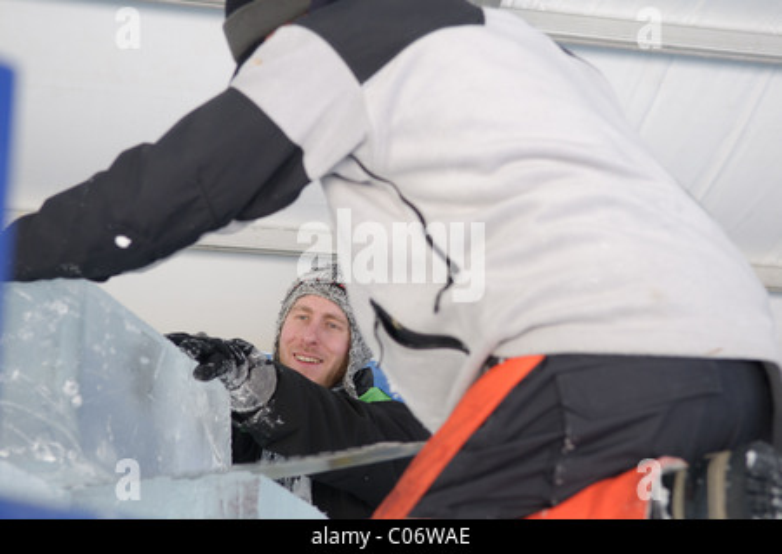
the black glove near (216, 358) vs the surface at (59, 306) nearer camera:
the surface at (59, 306)
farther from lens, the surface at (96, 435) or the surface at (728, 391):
the surface at (96, 435)
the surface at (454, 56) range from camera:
2.0 m
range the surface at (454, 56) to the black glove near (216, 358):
1.1 m
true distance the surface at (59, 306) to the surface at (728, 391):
1.0 m
